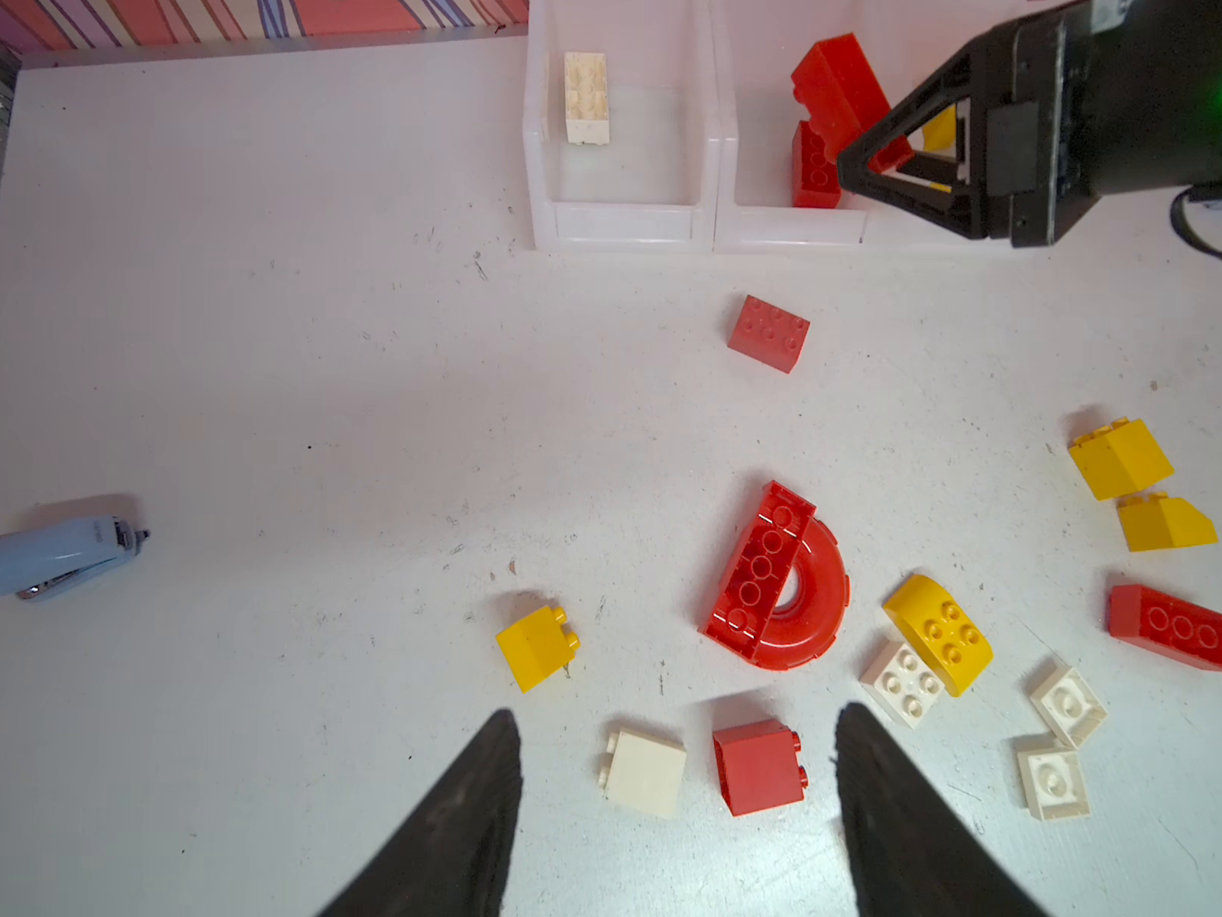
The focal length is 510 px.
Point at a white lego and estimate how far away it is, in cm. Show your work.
Position in the image: (647, 773)
Endpoints: (603, 762), (681, 780)
Size in the image = sqrt((681 - 603)^2 + (780 - 762)^2) = 80 px
True size: about 4.2 cm
Distance from the camera = focal length * true size / size in the image = 510 * 4.2 / 80 = 26.8 cm
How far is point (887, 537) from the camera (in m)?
0.337
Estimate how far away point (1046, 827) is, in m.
0.298
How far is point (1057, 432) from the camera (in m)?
0.370
